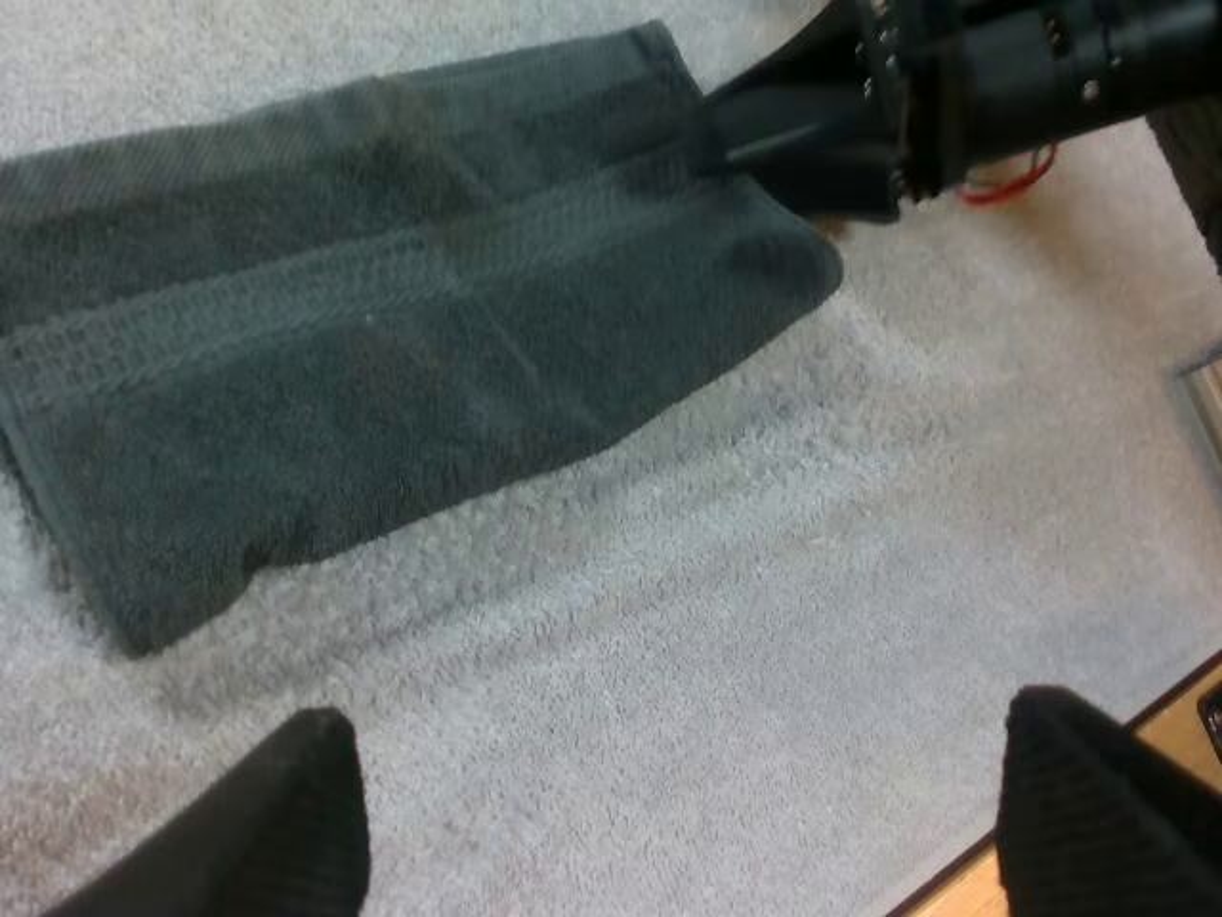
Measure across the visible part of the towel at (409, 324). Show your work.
Actual size ≈ 14.5 cm
Edges: (305, 95), (485, 492)
Size in the image = √((485 - 305)² + (492 - 95)²) = 436 px
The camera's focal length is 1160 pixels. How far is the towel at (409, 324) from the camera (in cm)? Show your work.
Depth = focal length × actual size / size in the image = 1160 × 14.5 / 436 = 38.6 cm
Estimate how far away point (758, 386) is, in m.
0.449
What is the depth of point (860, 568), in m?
0.449
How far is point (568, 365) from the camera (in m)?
0.405
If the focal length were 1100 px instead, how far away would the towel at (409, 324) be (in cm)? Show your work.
Depth = focal length × actual size / size in the image = 1100 × 14.5 / 436 = 36.6 cm
